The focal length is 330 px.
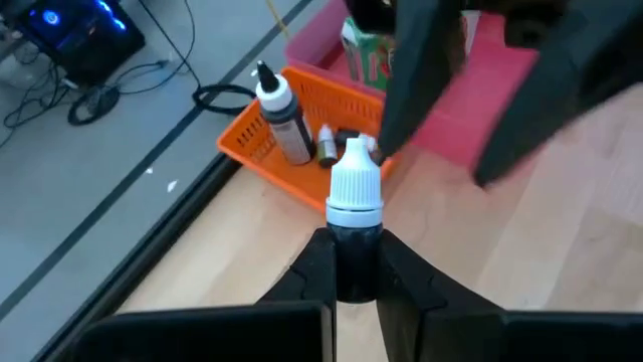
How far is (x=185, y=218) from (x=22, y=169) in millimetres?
2055

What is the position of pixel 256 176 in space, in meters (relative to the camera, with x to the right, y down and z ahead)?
(-0.072, -0.008, 0.346)

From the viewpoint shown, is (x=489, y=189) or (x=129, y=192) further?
(x=129, y=192)

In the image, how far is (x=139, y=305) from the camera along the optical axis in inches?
11.90

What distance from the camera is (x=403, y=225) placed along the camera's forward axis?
0.945 feet

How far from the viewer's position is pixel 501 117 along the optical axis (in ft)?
0.295

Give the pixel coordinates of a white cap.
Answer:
(355,217)

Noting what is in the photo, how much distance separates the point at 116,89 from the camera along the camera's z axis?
6.157 feet

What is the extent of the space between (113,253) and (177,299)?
1.312 m

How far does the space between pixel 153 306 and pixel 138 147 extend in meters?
1.566

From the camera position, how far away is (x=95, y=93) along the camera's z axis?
1.902 m

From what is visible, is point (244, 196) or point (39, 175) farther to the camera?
point (39, 175)

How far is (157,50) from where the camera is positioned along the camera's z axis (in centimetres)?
199.4

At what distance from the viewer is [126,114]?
69.67 inches

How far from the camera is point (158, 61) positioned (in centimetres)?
193.4

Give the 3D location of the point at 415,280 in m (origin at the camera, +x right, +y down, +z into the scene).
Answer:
(0.020, 0.021, 0.070)

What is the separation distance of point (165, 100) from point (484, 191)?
6.020 ft

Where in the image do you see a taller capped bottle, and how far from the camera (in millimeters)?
[282,119], 274 millimeters

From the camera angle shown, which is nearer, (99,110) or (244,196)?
(244,196)
